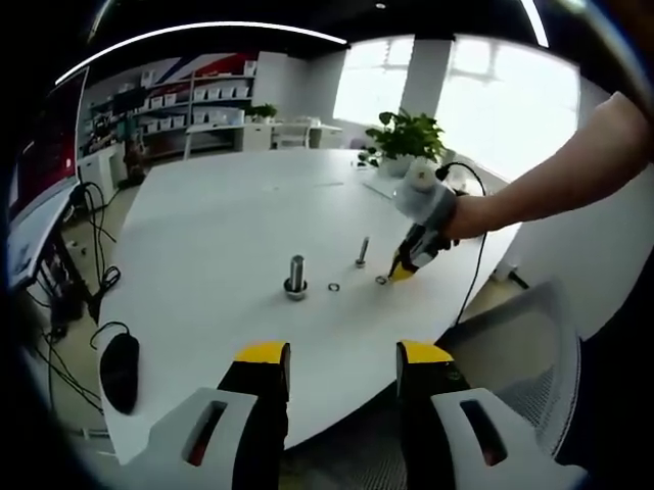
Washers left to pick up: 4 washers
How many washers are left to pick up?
4 washers

Tell me how far into the scene the spot at (495, 253) sits, measured from the camera. Give it in cm. Roughly is fine. Digits only.
56

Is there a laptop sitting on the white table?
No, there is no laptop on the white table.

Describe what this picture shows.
A fisheye view of a white table with metal bolts and small rings on it, where a person's arm reaches in from the right holding a gripper tool, with a leafy plant, windows and shelves behind.

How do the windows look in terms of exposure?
The windows are overexposed and look almost pure white.

